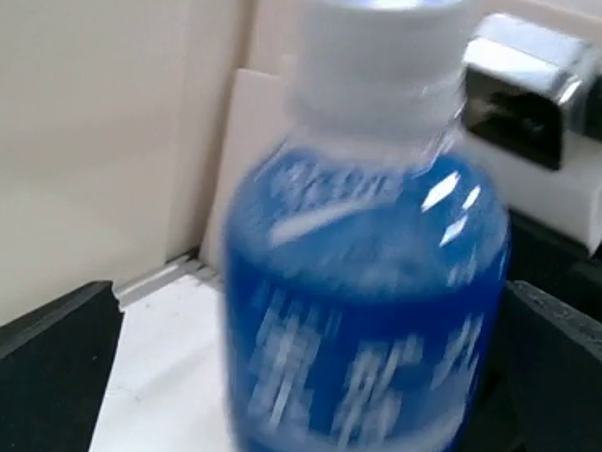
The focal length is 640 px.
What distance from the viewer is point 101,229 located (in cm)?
93.3

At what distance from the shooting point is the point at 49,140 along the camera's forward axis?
31.15 inches

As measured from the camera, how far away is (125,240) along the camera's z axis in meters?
0.989

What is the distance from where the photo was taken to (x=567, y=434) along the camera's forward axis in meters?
0.106

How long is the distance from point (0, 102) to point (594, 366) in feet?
2.438

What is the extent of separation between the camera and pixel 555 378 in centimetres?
11.1

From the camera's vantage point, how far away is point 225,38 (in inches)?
39.25

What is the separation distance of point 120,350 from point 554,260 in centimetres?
76.3

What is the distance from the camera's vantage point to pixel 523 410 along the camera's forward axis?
0.129m

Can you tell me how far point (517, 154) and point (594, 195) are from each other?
0.092 ft

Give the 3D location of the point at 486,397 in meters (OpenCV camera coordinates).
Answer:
(0.055, 0.050, 0.184)

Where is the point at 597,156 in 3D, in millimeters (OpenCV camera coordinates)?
(96, -22, 199)

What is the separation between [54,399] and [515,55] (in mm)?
156

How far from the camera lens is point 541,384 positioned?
120 mm

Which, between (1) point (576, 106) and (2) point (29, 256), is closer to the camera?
(1) point (576, 106)

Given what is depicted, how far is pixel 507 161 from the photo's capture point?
0.213m

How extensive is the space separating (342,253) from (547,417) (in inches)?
1.93

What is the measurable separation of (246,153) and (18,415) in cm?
97.3

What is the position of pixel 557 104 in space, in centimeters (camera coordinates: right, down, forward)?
(7.5, -3.6, 18.2)
